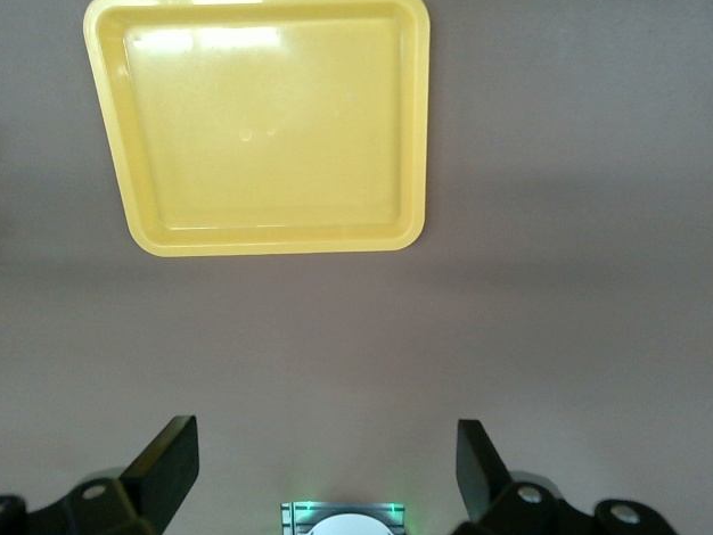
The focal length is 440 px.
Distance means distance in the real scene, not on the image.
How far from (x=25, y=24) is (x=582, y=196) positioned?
0.623 metres

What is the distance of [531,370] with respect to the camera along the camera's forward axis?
599mm

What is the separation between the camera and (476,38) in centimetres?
44.8

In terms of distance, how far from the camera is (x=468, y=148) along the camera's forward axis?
19.27 inches

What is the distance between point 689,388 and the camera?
61.0 centimetres

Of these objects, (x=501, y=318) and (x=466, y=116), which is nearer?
(x=466, y=116)

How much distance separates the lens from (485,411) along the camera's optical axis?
625 mm

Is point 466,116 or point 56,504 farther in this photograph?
point 466,116

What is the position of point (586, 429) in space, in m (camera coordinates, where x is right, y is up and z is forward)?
(0.336, -0.238, 0.638)

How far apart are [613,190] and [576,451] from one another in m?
0.396

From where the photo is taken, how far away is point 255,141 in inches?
19.22

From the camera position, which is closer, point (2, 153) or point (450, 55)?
point (450, 55)

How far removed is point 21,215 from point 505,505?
2.012 feet

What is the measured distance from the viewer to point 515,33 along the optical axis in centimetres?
44.6

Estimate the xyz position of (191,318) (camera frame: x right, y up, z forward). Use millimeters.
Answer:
(-213, -66, 571)

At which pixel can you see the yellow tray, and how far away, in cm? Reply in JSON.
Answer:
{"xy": [112, 128], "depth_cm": 45.6}

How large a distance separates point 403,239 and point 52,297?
450 mm

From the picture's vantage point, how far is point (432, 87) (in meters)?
0.466
